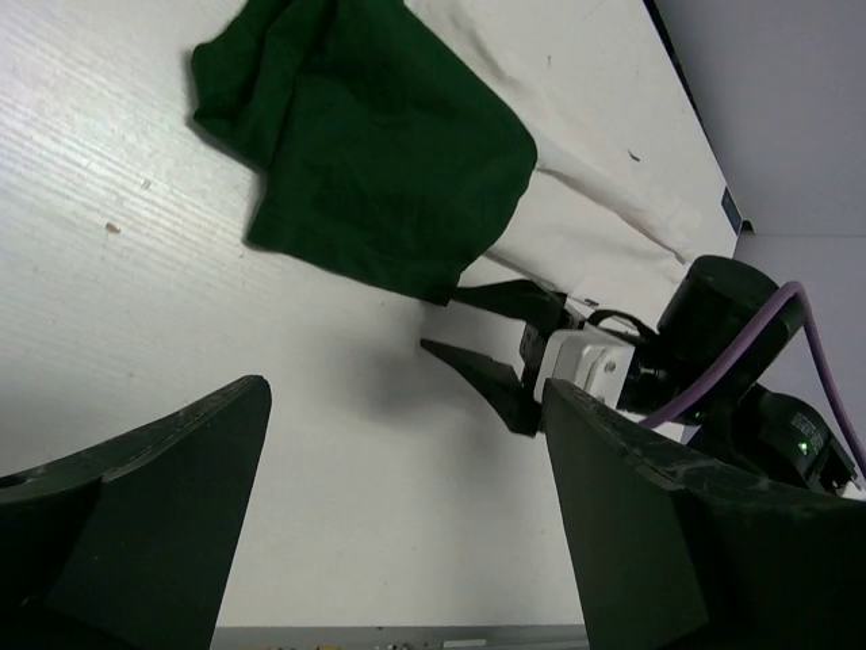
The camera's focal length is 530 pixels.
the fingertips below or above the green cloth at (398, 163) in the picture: below
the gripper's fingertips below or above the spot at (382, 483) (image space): above
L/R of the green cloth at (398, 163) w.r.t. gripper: left
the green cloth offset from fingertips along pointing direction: 0.235 m
